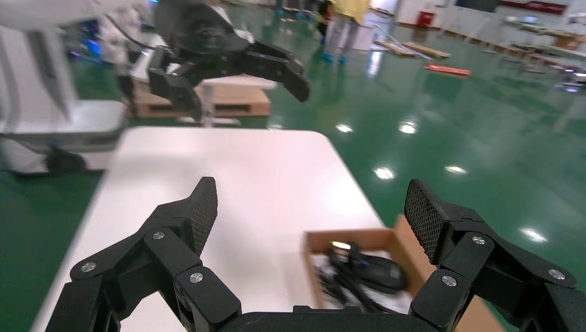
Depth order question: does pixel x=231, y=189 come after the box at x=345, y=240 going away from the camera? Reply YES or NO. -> YES
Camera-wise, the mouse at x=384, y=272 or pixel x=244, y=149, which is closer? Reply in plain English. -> The nearer to the camera, of the mouse at x=384, y=272 and pixel x=244, y=149, is the mouse at x=384, y=272.
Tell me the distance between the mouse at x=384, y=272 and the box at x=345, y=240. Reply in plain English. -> As the crow flies, the mouse at x=384, y=272 to the box at x=345, y=240 is 0.09 m.
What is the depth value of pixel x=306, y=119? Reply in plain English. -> The z-distance from the camera to pixel x=306, y=119 is 2.58 m.
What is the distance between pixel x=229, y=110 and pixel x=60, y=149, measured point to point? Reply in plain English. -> The estimated distance from pixel x=60, y=149 to pixel x=229, y=110 is 1.17 m.
